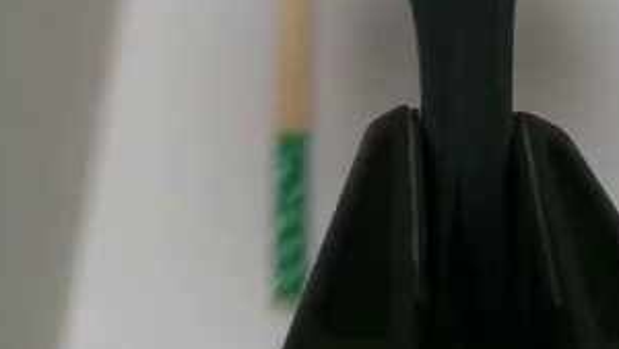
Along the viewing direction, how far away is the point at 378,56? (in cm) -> The depth is 29.6 cm.
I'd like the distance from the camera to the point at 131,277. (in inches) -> Roughly 13.8 in from the viewpoint.
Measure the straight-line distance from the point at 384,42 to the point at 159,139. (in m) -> They're about 0.118 m apart.
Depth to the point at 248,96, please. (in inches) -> Looks like 12.4 in.
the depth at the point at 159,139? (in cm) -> Roughly 33.5 cm from the viewpoint.
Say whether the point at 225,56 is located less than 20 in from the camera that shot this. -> Yes
